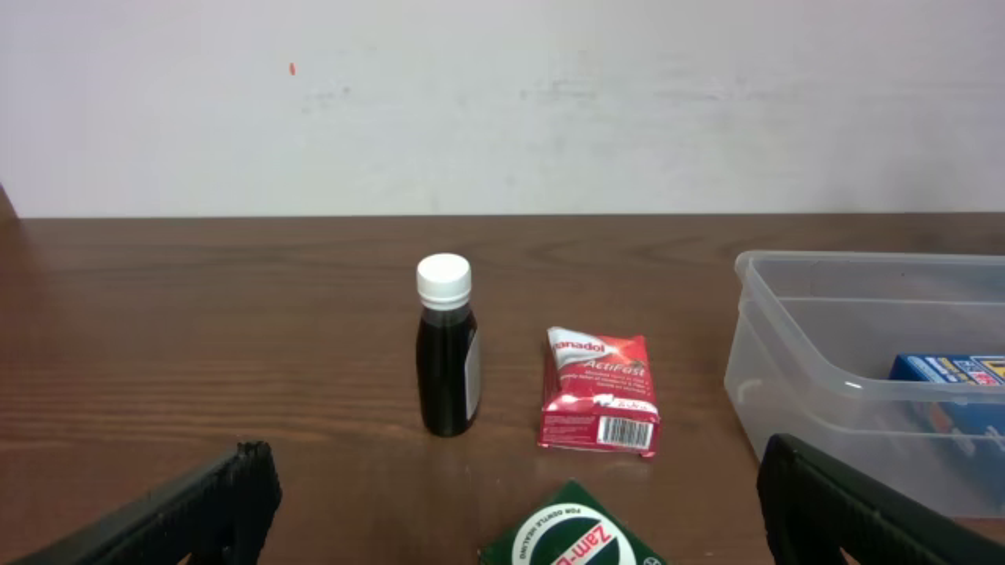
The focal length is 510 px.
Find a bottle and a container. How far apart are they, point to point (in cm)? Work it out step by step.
Bottle: at (448, 360), depth ≈ 29.0 cm
Container: at (839, 308), depth ≈ 30.8 cm
Difference across the image ≈ 23.7 cm
Depth difference = 30.8 - 29.0 = 1.8 cm
Distance = sqrt(difference across the image^2 + depth difference^2) = sqrt(23.7^2 + 1.8^2) = 23.8 cm
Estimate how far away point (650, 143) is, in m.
0.58
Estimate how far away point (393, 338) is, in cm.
41.3
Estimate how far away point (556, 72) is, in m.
0.53
